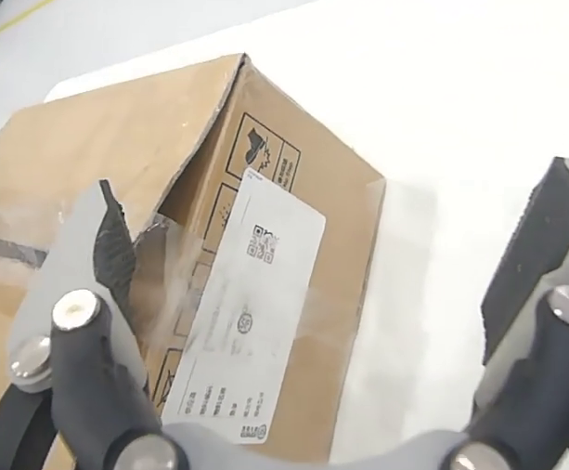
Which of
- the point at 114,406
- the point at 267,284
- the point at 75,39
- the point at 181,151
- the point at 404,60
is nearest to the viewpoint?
the point at 114,406

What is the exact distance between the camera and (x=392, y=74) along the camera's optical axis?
1.181 ft

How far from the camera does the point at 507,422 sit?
69 millimetres

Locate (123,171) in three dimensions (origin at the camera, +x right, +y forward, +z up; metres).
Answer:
(-0.085, 0.239, 0.033)

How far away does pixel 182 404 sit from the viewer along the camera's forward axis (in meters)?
0.221

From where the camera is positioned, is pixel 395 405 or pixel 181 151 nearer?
pixel 181 151

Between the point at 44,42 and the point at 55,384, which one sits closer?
the point at 55,384

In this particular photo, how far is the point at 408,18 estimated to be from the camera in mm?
365

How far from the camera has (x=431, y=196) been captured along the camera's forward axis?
0.308m

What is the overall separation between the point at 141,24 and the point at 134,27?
0.232 ft

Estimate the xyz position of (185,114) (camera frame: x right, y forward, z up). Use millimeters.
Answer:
(-52, 227, 61)

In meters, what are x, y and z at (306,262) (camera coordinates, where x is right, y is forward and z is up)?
(0.012, 0.272, -0.016)

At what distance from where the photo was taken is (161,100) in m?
0.249

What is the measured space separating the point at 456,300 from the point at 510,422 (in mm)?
224

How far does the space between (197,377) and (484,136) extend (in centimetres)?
23.3

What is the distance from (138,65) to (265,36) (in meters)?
0.271

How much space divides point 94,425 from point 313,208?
20.8 centimetres

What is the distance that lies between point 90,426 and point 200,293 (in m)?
0.146

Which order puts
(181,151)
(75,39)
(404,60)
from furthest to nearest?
(75,39) > (404,60) > (181,151)

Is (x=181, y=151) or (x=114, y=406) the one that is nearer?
(x=114, y=406)

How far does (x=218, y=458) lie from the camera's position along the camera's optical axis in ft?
0.218

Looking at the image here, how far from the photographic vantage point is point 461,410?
0.263 meters

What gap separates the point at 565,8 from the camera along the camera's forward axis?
0.904ft
